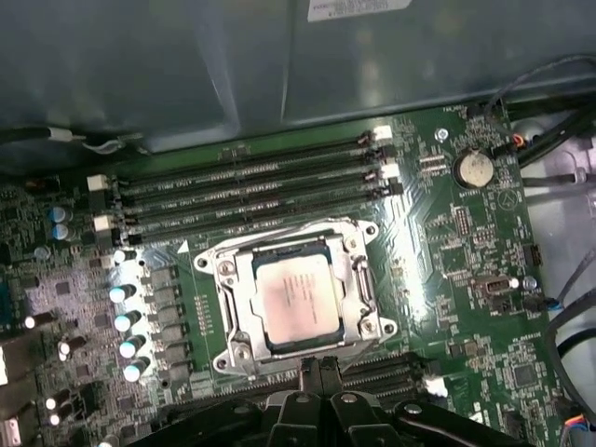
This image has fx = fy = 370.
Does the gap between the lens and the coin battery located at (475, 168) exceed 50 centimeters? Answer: no
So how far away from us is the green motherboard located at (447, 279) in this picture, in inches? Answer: I'd say 8.3 inches.
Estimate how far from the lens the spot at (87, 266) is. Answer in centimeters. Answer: Looks like 19.6 centimeters.
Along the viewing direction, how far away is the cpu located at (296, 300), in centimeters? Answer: Approximately 19.6 centimeters.
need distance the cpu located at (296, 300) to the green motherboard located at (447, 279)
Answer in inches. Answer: Straight line: 3.5 inches.
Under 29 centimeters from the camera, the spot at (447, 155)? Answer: yes
